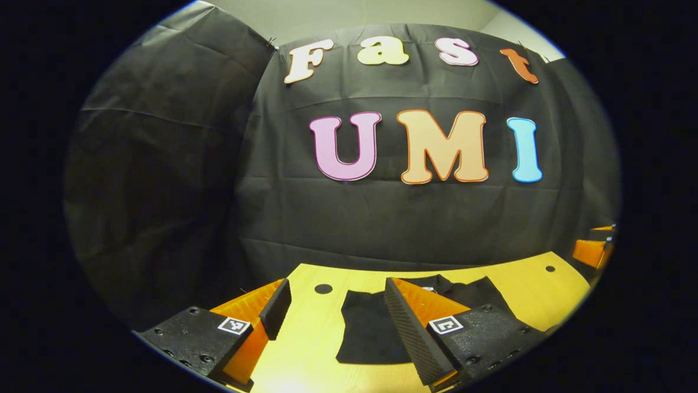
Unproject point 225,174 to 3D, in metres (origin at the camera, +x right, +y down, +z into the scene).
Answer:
(-0.518, -0.105, 0.657)

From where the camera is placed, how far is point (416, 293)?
0.11 meters

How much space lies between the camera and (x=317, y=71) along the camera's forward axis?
2.247ft

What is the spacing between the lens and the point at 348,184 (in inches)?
27.72

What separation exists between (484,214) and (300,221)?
28.63 inches

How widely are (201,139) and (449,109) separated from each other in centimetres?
91.3

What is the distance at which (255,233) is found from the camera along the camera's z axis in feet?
2.49

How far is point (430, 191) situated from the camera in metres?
0.61

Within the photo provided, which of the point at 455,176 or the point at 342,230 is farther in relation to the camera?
the point at 342,230

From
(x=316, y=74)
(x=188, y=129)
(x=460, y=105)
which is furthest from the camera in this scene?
(x=316, y=74)

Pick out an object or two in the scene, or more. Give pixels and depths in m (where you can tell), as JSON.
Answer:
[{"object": "garment", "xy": [369, 332], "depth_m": 0.283}, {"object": "table", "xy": [304, 344]}]

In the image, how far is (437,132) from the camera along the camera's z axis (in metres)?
0.57

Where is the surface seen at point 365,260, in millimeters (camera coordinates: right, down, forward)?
(69, 289, 706)

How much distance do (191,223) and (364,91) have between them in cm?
85.2

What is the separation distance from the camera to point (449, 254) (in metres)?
0.61

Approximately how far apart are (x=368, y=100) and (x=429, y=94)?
240 millimetres

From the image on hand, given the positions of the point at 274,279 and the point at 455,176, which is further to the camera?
the point at 274,279

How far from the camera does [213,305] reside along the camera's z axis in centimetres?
48.0
